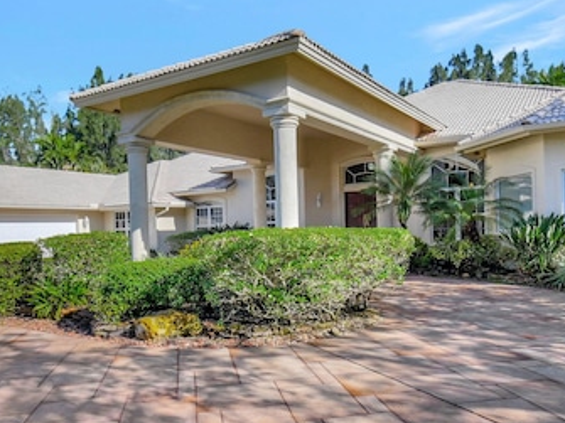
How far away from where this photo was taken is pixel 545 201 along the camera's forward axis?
1077 cm

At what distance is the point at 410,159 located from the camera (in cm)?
1231

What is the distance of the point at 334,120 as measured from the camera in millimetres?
9531

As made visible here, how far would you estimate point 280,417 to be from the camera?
137 inches

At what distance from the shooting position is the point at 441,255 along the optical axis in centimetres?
1195

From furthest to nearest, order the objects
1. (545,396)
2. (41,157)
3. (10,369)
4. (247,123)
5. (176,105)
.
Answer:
(41,157) → (247,123) → (176,105) → (10,369) → (545,396)

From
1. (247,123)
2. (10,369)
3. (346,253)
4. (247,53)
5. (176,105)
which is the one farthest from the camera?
(247,123)

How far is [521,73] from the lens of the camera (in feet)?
163

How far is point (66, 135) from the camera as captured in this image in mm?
36964

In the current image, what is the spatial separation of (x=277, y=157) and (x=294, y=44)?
184cm

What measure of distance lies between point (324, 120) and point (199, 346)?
5.37 meters

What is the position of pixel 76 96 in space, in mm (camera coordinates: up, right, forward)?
(2384, -4305, 9892)

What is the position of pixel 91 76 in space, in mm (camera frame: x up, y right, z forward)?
(11263, -16002, 39791)

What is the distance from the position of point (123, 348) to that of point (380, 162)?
27.2ft

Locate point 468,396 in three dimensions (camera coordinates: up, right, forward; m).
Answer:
(-1.55, 1.54, 3.82)

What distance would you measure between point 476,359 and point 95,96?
8.87m

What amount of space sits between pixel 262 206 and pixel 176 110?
20.5 ft

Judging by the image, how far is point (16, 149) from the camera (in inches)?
1852

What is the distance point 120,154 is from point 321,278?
35193 mm

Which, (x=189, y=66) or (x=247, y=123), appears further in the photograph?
(x=247, y=123)

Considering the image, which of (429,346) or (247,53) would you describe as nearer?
(429,346)

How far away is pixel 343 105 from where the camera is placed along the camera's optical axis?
9.87 m

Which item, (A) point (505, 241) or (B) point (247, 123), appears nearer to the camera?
(A) point (505, 241)
